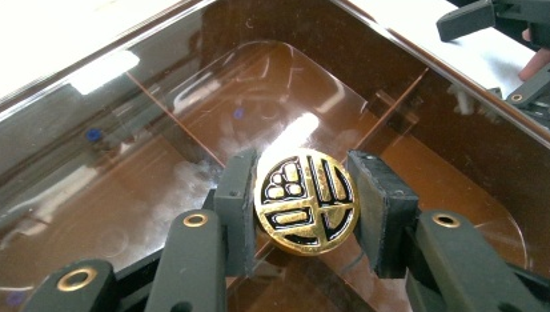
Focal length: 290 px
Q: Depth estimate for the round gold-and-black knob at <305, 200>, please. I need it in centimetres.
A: 7.9 cm.
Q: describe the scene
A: A dark two-jaw gripper is closed around a round gold and black piece with a character-like design. Below it is a glossy brown see-through box or tray with dividers, sitting on a white surface. Part of another dark gripper and some fingertips show at the upper right.
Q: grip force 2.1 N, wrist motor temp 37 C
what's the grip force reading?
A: 2.1 N
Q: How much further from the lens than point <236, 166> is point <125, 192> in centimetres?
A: 8.7 cm.
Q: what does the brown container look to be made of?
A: It looks like glossy, see-through brown plastic.
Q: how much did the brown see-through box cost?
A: Can't tell from a photo.
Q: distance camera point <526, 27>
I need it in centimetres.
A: 23.3 cm.
